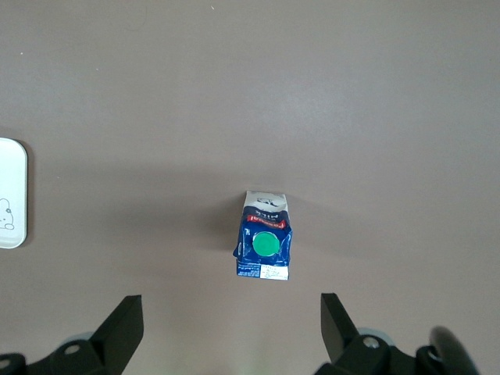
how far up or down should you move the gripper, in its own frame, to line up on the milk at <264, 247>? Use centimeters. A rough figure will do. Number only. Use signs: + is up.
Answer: -4
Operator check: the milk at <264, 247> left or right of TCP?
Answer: right
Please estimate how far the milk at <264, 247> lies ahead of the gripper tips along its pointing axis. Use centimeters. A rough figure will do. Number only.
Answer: 23
